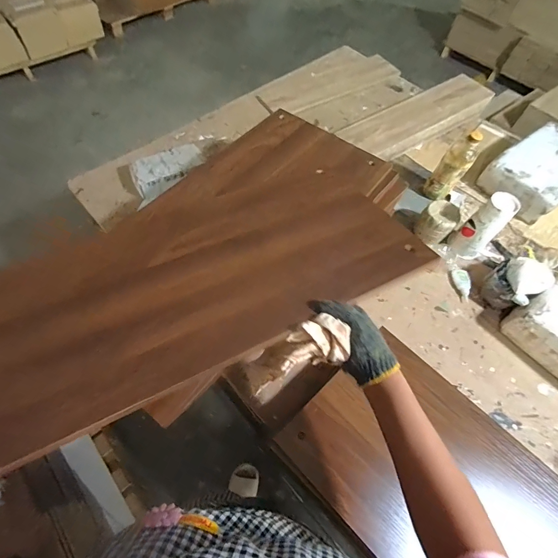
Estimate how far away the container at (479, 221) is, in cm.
78.5
